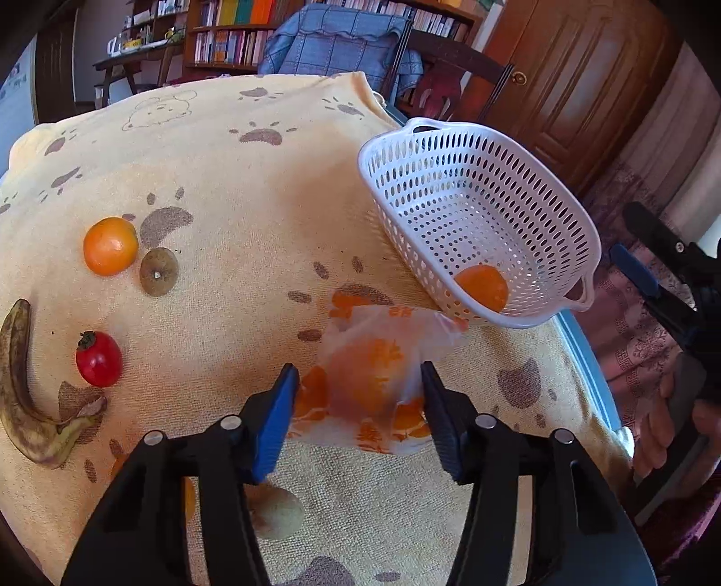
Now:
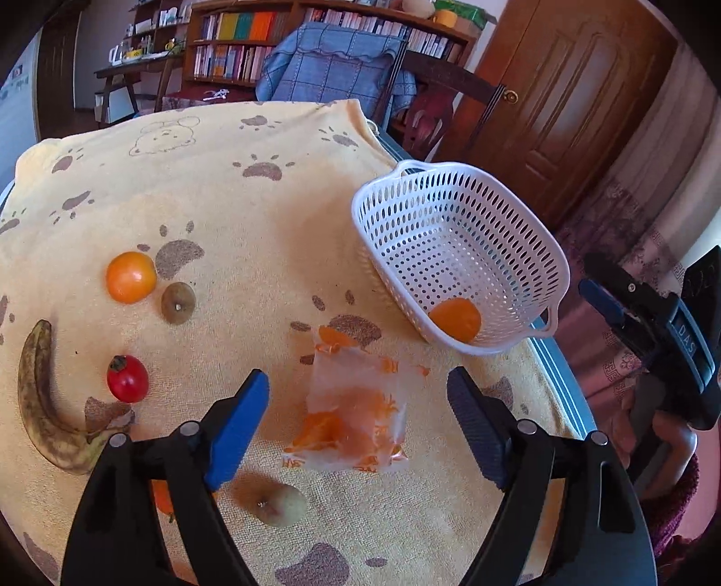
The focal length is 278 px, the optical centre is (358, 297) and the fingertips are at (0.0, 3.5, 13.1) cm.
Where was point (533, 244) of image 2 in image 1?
[558, 212]
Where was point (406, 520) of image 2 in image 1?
[424, 527]
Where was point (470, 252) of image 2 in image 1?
[489, 221]
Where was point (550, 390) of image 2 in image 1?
[577, 374]
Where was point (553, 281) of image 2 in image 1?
[582, 251]
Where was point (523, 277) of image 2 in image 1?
[548, 248]
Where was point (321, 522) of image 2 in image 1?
[322, 532]
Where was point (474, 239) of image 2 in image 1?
[493, 206]
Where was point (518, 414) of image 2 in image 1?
[545, 401]
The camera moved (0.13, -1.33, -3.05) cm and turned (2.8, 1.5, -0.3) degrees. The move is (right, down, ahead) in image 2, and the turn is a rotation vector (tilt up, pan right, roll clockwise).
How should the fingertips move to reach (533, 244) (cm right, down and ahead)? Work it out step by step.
In image 1: (558, 212)
Lens distortion: too large to triangulate
Estimated depth: about 23.3 cm
Right of the camera: about 17.4 cm
Down from the camera: about -5.2 cm
Offset = (right, down, depth) - fingertips = (17.4, -5.2, 23.3) - (0.0, 3.5, 13.1) = (17.4, -8.7, 10.2) cm
Between the fingers? no
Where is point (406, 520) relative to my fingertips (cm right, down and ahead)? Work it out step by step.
In image 1: (424, 527)
Lens distortion: large, but it mostly cancels out here
Corrected for the turn = (424, 527) rotated by (-2.8, -1.5, 0.3) degrees = (418, 550)
Disparity in y = 550 - 520 = 30 px
Pixels from centre = 550 - 297 = 253 px
Depth = (focal length * move down - pixels from centre * move ahead) / disparity = (278 * (-1.33) - 253 * (-3.05)) / 30 = (-369.74 - (-771.65)) / 30 = 401.91 / 30 = 13.4 cm
Right of the camera: about 3.1 cm
Down from the camera: about 14.3 cm
Offset = (right, down, depth) - fingertips = (3.1, 14.3, 13.4) - (0.0, 3.5, 13.1) = (3.1, 10.8, 0.3) cm
Between the fingers? no
